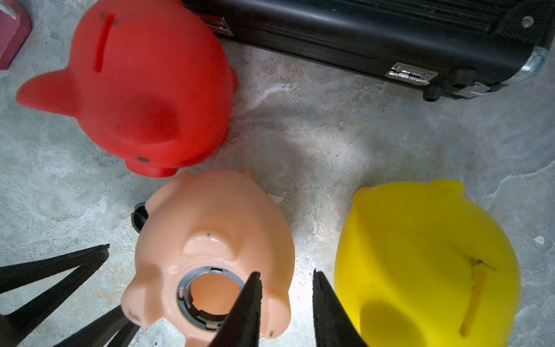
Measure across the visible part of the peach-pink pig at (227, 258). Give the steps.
Real size ≈ 9.9 cm
Edge pixels: (135, 258), (294, 258)
Size in the image = 294 - 135 = 159 px
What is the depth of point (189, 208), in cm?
11.7
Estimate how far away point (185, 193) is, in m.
0.126
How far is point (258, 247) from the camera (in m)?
0.115
